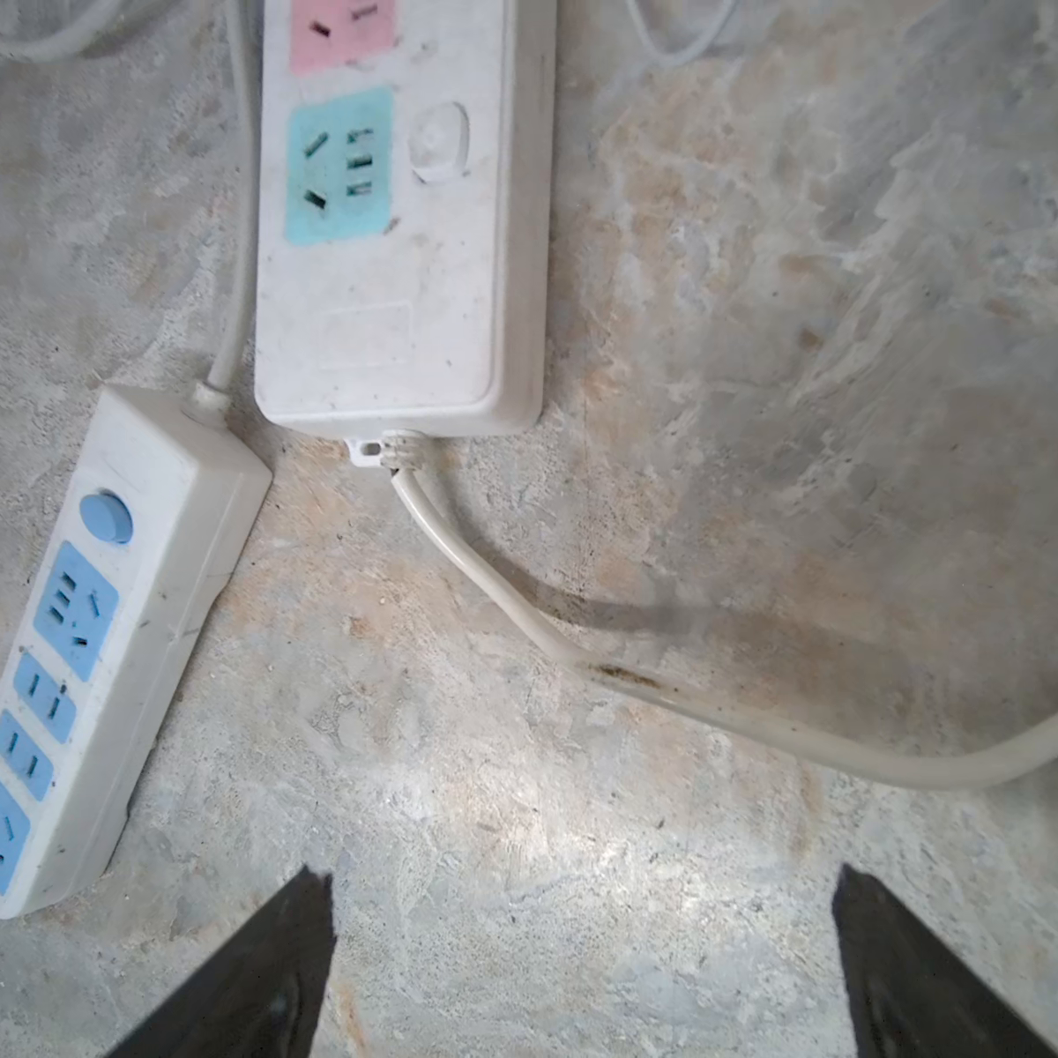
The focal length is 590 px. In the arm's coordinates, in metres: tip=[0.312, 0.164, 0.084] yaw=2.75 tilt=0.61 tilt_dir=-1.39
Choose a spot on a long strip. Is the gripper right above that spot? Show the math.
Long strip: pixel (406, 274)
Spot straight below the gripper: (666, 778)
Offset right in the picture ≈ -0.057 m
Offset up in the picture ≈ 0.122 m
Picture right, in the arm's axes = (cos(yaw), sin(yaw)) = (cos(2.75), sin(2.75)) = (-0.924, 0.382)
Picture up, in the arm's axes = (-sin(yaw), cos(yaw)) = (-0.382, -0.924)
Move = offset right * picture right + offset up * picture up = -0.057 * (-0.924, 0.382) + 0.122 * (-0.382, -0.924) = (0.006, -0.135) m
Target = tip + move = (0.312, 0.164) + (0.006, -0.135) = (0.318, 0.029) m
Length of the move = sqrt(0.006^2 + (-0.135)^2) = 0.135 m
Lined up (within 0.02 m)? 0.135 >= 0.02, so no
